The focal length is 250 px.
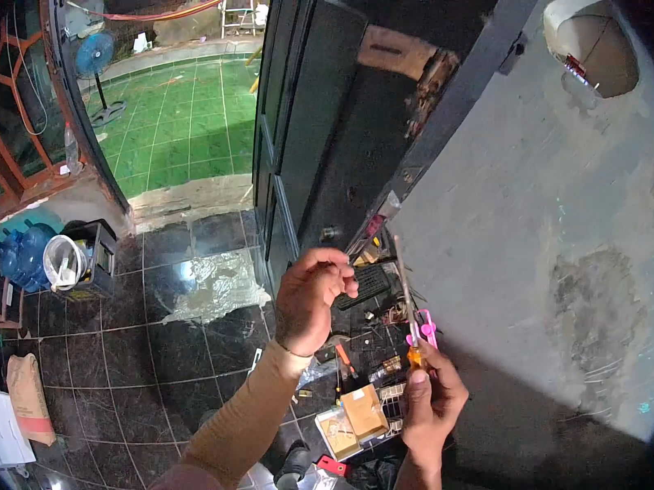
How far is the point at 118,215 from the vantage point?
1049mm

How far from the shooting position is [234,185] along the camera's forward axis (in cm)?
150.0

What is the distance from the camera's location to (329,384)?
1077 millimetres

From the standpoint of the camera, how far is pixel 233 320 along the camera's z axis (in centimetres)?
113.9

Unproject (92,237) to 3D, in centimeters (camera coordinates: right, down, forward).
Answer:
(-189.8, -7.3, 137.7)

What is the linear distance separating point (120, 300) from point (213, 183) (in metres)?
0.916

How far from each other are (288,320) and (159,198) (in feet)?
4.881

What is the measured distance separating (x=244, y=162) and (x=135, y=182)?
31.39 inches

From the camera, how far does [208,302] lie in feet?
3.691

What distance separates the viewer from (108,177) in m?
0.862

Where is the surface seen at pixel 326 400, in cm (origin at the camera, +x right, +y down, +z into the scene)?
(0.6, 74.4, 104.1)

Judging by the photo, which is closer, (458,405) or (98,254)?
(458,405)

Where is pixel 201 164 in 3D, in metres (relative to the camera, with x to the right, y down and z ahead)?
(-0.870, -0.569, 1.545)

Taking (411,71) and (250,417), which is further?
(250,417)

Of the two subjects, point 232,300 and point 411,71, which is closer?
point 411,71

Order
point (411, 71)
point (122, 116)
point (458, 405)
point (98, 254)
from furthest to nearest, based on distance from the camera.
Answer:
1. point (122, 116)
2. point (98, 254)
3. point (458, 405)
4. point (411, 71)

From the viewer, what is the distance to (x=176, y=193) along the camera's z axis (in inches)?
53.22

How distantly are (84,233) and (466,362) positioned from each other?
3.013 metres

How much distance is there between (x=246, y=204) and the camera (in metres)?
1.447

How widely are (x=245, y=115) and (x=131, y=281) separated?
1560 mm

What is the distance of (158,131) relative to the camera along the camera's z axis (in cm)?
155.8

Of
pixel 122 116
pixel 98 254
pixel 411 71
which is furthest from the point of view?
pixel 122 116

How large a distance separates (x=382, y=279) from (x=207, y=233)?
3.412ft
